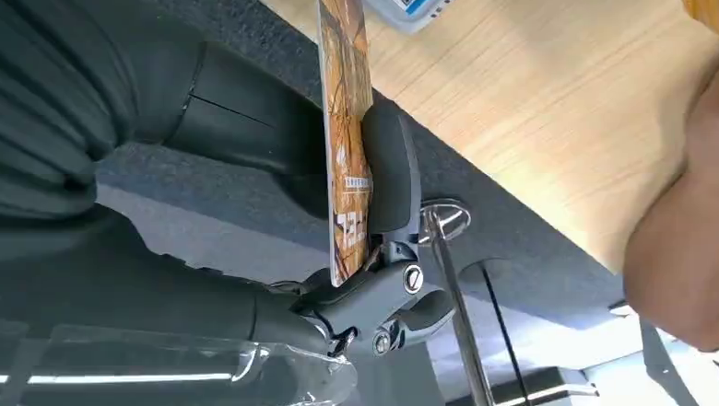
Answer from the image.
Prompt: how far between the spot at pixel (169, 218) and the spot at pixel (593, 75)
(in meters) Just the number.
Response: 1.467

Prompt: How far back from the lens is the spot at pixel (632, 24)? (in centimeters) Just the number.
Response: 21.3

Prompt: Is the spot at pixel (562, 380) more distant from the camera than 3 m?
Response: yes

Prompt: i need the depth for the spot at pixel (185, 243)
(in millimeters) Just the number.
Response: 1577

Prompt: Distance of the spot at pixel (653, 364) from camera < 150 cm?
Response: no

